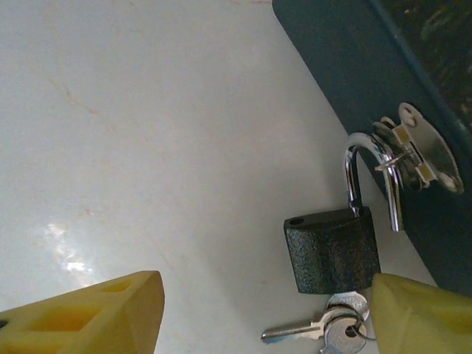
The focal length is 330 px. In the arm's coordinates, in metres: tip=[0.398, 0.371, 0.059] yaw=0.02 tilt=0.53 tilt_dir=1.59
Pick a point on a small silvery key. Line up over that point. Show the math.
Small silvery key: at (292, 331)
Going straight down, the gripper lands at: (267, 261)
Error right in the picture: about 0.010 m
Error up in the picture: about -0.027 m
Picture right, in the arm's axes = (cos(yaw), sin(yaw)) = (cos(0.02), sin(0.02)) = (1.000, 0.020)
Picture up, in the arm's axes = (-sin(yaw), cos(yaw)) = (-0.020, 1.000)
Move = error right * picture right + error up * picture up = 0.010 * (1.000, 0.020) + (-0.027) * (-0.020, 1.000) = (0.011, -0.027) m
New position = tip + move = (0.398, 0.371) + (0.011, -0.027) = (0.409, 0.344) m
Distance to move = sqrt(0.011^2 + (-0.027)^2) = 0.029 m
Lined up before the move (within 0.02 m)? 0.029 >= 0.02, so no
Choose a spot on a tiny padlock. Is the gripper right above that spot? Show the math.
Tiny padlock: at (332, 250)
Going straight down, the gripper lands at: (267, 261)
Error right in the picture: about 0.022 m
Error up in the picture: about 0.009 m
Picture right, in the arm's axes = (cos(yaw), sin(yaw)) = (cos(0.02), sin(0.02)) = (1.000, 0.020)
Picture up, in the arm's axes = (-sin(yaw), cos(yaw)) = (-0.020, 1.000)
Move = error right * picture right + error up * picture up = 0.022 * (1.000, 0.020) + 0.009 * (-0.020, 1.000) = (0.022, 0.009) m
New position = tip + move = (0.398, 0.371) + (0.022, 0.009) = (0.420, 0.380) m
Distance to move = sqrt(0.022^2 + 0.009^2) = 0.024 m
Lined up (within 0.02 m)? 0.024 >= 0.02, so no
